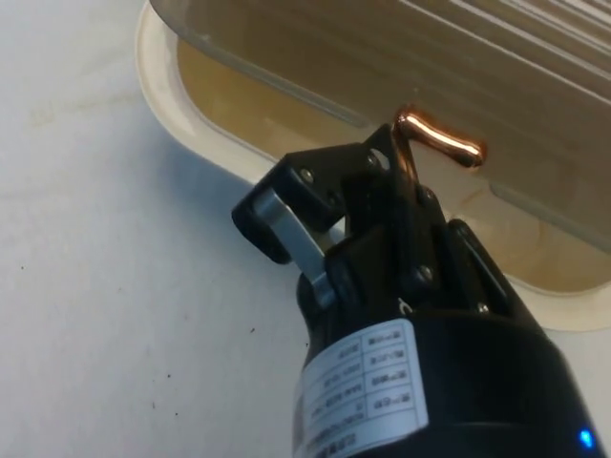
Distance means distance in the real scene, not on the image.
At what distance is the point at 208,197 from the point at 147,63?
0.150 meters

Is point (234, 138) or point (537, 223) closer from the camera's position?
point (234, 138)

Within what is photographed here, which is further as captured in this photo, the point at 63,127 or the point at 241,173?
the point at 63,127

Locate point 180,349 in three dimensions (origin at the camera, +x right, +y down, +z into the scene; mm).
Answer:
(-98, 86, 453)

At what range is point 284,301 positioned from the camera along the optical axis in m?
0.457

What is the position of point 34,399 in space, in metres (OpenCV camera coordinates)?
(-0.209, 0.123, 0.448)

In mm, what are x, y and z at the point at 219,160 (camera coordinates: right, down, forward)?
(-50, -45, 330)

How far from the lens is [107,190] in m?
0.461

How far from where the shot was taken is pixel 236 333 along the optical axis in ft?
1.493

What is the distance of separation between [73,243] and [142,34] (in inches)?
7.75

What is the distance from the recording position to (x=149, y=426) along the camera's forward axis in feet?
1.473

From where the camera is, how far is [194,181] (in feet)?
1.519

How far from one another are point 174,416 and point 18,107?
10.75 inches

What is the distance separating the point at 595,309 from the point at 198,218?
0.941ft

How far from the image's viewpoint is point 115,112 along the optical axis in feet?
1.528

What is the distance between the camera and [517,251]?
18.30 inches

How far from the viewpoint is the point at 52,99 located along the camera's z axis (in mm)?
466

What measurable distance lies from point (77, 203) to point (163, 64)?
178 millimetres

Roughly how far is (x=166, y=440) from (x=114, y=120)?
254mm

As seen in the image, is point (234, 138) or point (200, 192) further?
point (200, 192)

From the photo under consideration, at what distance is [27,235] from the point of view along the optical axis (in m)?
0.458
